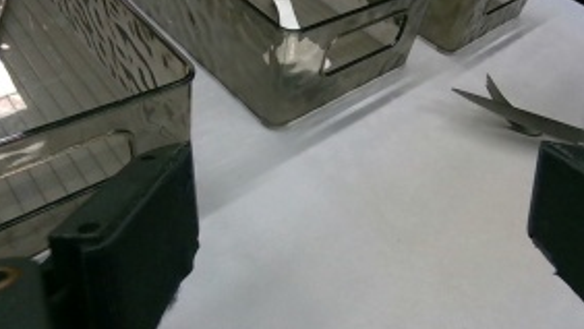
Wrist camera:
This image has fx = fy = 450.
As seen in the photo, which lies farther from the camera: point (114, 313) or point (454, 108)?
point (454, 108)
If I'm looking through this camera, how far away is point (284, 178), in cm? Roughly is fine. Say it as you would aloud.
twenty-seven centimetres
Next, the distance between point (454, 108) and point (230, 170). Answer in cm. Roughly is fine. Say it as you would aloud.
eighteen centimetres
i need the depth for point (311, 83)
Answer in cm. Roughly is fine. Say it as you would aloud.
twenty-eight centimetres
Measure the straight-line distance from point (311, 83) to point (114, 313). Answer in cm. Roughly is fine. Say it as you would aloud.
twenty-three centimetres
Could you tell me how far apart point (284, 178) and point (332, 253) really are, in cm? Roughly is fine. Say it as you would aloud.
six centimetres
